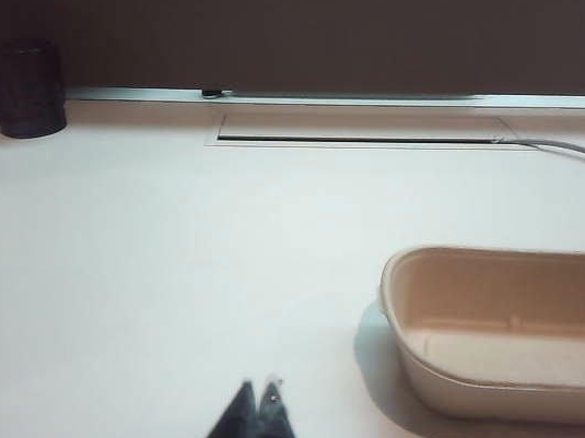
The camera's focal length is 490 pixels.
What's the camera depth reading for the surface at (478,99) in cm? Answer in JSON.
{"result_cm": 70.3}
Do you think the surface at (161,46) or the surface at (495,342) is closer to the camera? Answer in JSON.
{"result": "surface at (495,342)"}
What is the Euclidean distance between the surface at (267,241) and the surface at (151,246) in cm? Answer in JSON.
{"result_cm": 9.3}
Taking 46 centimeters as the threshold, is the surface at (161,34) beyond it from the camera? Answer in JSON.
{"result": true}
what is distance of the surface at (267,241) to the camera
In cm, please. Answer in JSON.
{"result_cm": 41.4}
